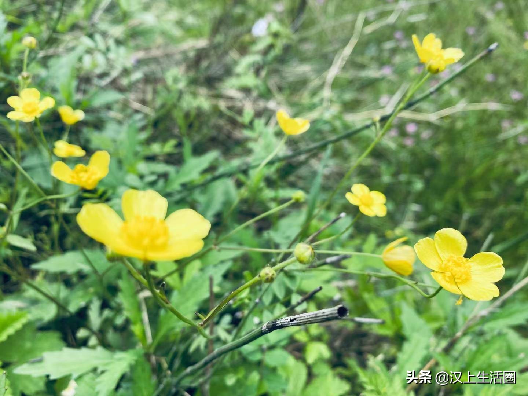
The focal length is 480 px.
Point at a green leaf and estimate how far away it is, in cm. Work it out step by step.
Pixel: (63, 263)
Edge pixels: (31, 266), (85, 261)
Size in pixels = √((85 − 31)² + (266 − 261)²) = 54 px
Actual size ≈ 1.8 cm
Distance = focal length × actual size ÷ size in pixels = 480 × 1.8 ÷ 54 = 16.0 cm
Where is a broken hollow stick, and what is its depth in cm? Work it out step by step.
Pixel: (266, 330)
Edge pixels: (174, 380), (344, 306)
Size in pixels = √((344 − 174)² + (380 − 306)²) = 185 px
Actual size ≈ 3.2 cm
Distance = focal length × actual size ÷ size in pixels = 480 × 3.2 ÷ 185 = 8.3 cm
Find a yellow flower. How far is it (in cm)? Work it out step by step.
Pixel: (145, 227)
Edge pixels: (77, 218), (206, 236)
Size in pixels = √((206 − 77)² + (236 − 218)²) = 130 px
Actual size ≈ 2.4 cm
Distance = focal length × actual size ÷ size in pixels = 480 × 2.4 ÷ 130 = 8.9 cm
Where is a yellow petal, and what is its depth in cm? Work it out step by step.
Pixel: (104, 228)
Edge pixels: (82, 206), (140, 256)
Size in pixels = √((140 − 82)² + (256 − 206)²) = 77 px
Actual size ≈ 1.3 cm
Distance = focal length × actual size ÷ size in pixels = 480 × 1.3 ÷ 77 = 8.1 cm
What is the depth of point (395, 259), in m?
0.104
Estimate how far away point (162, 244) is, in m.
0.086
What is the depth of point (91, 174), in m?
0.117
